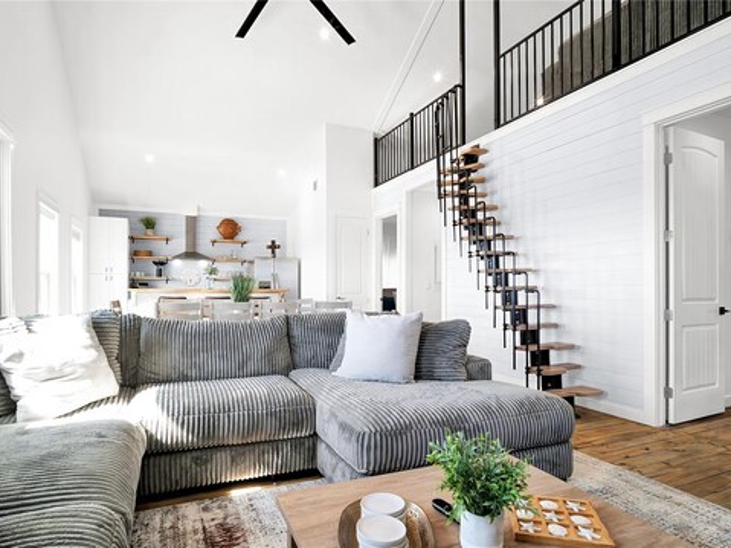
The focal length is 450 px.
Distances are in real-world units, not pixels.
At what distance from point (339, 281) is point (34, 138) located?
4331 mm

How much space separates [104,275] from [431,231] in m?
5.55

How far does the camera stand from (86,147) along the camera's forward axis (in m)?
6.88

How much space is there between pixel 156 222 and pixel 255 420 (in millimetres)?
7503

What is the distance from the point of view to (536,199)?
456cm

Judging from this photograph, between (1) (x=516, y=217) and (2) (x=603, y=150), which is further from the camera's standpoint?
(1) (x=516, y=217)

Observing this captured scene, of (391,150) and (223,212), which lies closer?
(391,150)

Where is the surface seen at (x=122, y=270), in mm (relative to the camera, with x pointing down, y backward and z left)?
(-55, -7801, 4282)

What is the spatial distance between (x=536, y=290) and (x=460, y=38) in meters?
3.15

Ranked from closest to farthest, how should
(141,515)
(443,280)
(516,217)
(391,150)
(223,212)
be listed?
(141,515) → (516,217) → (443,280) → (391,150) → (223,212)

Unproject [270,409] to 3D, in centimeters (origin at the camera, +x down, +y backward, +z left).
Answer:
(72, -236, 50)

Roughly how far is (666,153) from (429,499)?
135 inches

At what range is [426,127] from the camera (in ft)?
21.5

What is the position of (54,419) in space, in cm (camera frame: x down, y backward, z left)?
(68, -207, 146)

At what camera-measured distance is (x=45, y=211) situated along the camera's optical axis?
15.5ft

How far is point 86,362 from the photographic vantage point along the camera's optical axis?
90.1 inches

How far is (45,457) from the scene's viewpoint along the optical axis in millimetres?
1519

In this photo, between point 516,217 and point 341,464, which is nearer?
point 341,464

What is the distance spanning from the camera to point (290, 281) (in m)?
9.45

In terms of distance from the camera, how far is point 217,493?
2.32 metres

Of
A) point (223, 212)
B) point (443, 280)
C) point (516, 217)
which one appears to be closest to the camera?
point (516, 217)

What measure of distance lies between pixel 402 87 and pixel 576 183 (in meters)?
3.30

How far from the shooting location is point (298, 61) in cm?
584
